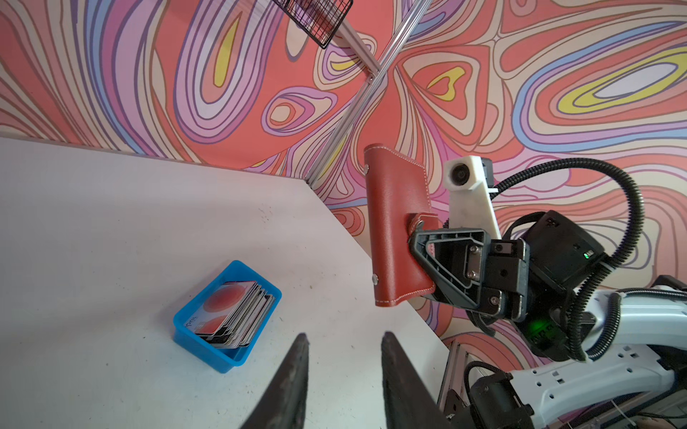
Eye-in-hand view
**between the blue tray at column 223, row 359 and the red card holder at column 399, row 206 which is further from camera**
The blue tray.

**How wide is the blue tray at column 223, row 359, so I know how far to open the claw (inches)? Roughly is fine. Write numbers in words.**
Four inches.

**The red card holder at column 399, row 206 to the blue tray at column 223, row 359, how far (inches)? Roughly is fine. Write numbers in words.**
Ten inches.

